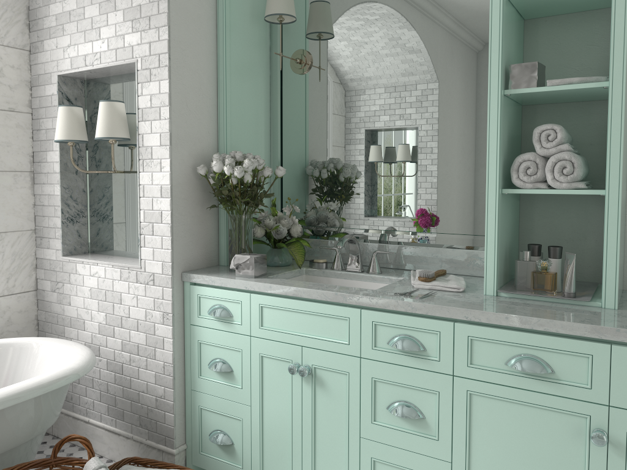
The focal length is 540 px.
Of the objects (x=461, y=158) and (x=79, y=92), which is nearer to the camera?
(x=461, y=158)

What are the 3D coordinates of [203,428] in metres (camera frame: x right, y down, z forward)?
(-0.58, 1.14, 2.85)

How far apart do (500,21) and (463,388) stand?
58.4 inches

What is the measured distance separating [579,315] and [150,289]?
2.05 m

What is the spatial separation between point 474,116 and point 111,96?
210 centimetres

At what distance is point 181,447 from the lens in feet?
9.49

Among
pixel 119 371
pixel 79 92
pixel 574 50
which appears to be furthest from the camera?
pixel 79 92

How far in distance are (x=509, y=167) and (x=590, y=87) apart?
471mm

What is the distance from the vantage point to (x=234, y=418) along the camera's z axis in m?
2.74

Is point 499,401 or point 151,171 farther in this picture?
point 151,171

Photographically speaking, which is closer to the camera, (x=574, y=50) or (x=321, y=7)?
(x=574, y=50)

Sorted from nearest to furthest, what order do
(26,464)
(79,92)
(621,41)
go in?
(621,41)
(26,464)
(79,92)

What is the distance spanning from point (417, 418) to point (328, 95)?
1831mm

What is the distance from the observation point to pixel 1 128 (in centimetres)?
323

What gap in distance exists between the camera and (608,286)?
2067 mm

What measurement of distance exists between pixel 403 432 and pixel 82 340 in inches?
79.4

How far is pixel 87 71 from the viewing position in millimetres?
3127

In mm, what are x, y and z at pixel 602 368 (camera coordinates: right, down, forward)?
(980, 528, 1837)

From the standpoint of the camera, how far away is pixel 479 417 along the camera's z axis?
2.08 m

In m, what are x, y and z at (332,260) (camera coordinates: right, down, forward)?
(0.11, 0.28, 3.20)

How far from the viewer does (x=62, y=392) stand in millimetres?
2557

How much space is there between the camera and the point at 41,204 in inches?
133

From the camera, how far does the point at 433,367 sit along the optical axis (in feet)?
7.07
